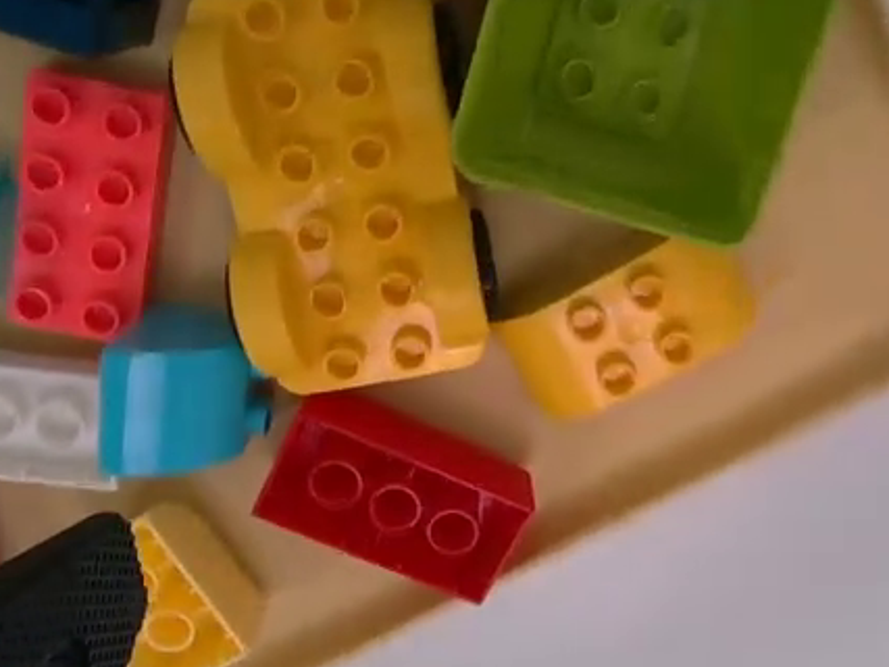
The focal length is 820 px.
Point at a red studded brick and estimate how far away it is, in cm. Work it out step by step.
Pixel: (88, 203)
Edges: (79, 338), (100, 78)
Apparent size = sqrt((100 - 79)^2 + (338 - 78)^2) = 261 px
Actual size ≈ 6.5 cm
Depth = focal length * actual size / apparent size = 820 * 6.5 / 261 = 20.4 cm
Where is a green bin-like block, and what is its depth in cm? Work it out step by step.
Pixel: (652, 40)
Edges: (487, 0), (801, 91)
Apparent size = sqrt((801 - 487)^2 + (91 - 0)^2) = 327 px
Actual size ≈ 6.5 cm
Depth = focal length * actual size / apparent size = 820 * 6.5 / 327 = 16.3 cm
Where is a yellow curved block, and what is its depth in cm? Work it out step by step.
Pixel: (631, 324)
Edges: (526, 381), (740, 273)
Apparent size = sqrt((740 - 526)^2 + (381 - 273)^2) = 240 px
Actual size ≈ 6.1 cm
Depth = focal length * actual size / apparent size = 820 * 6.1 / 240 = 20.8 cm
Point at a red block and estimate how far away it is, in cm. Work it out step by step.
Pixel: (396, 499)
Edges: (282, 446), (518, 541)
Apparent size = sqrt((518 - 282)^2 + (541 - 446)^2) = 254 px
Actual size ≈ 6.5 cm
Depth = focal length * actual size / apparent size = 820 * 6.5 / 254 = 21.0 cm
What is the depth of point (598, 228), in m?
0.213
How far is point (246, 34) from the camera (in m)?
0.177
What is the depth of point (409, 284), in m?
0.191
